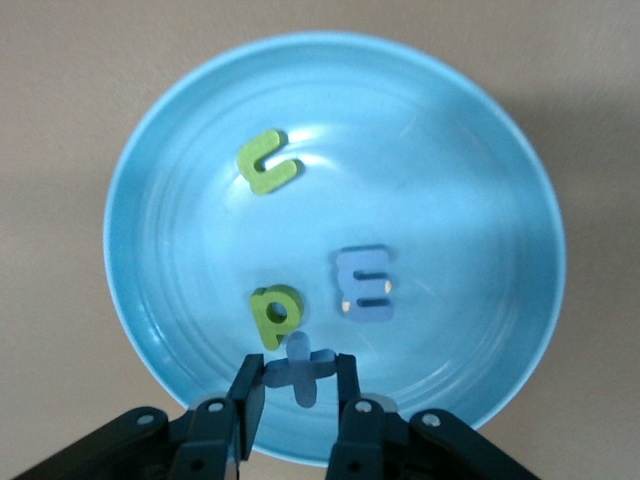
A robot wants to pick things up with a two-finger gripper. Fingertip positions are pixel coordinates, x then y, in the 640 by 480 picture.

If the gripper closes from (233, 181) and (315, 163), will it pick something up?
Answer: Yes

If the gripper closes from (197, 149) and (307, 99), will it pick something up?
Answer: No

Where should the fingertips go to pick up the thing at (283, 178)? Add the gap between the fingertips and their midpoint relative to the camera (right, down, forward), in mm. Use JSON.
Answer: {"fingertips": [[227, 185], [312, 136]], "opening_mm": 46, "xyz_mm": [-25, -37, 175]}

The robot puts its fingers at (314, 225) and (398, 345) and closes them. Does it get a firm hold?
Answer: Yes

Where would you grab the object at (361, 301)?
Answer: [[318, 286], [415, 279]]

